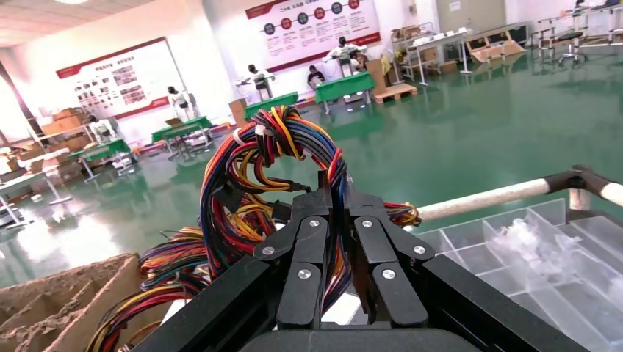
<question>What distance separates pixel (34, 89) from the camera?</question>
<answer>5.63 metres</answer>
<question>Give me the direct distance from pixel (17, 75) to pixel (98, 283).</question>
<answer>7.28 metres</answer>
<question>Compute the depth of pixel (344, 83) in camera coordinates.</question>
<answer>5.53 metres</answer>
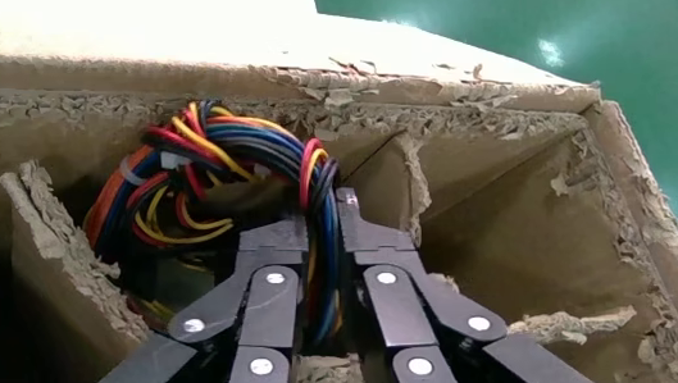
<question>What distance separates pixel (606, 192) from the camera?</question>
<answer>0.23 metres</answer>
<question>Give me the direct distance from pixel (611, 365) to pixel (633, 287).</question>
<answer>0.03 metres</answer>
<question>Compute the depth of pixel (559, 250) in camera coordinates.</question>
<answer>0.24 metres</answer>
